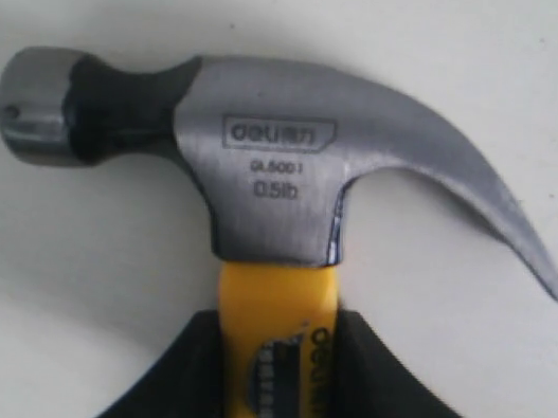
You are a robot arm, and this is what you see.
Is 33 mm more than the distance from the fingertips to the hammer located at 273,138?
no

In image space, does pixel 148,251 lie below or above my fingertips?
above

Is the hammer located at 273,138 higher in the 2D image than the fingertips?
yes

